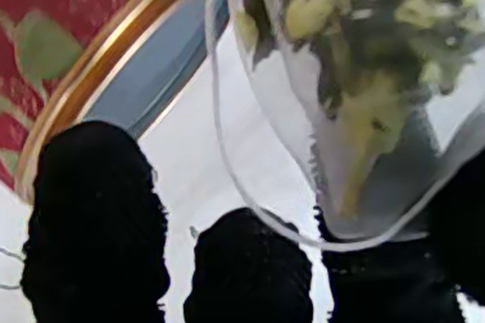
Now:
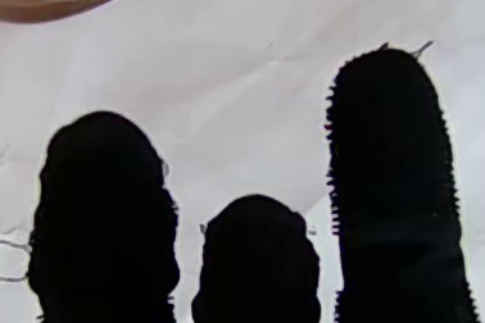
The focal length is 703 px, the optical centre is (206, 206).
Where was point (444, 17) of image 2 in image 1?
[275, 168]
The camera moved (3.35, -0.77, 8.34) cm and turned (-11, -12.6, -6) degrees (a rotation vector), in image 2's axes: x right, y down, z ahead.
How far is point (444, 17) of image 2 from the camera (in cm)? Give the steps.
Match in image 1: (275, 168)
Lens distortion: small
Corrected for the turn = (275, 168) rotated by (11, 12.6, 6) degrees = (453, 41)
Shift in y = 41 − 17 = 24 px
Pixels from centre = 41 − 206 = -165 px
Depth = (focal length × move down − pixels from centre × move ahead) ÷ shift = (703 × (-0.77) − (-165) × 8.34) ÷ 24 = (-541.31 − (-1376.1)) ÷ 24 = 834.79 ÷ 24 = 34.8 cm
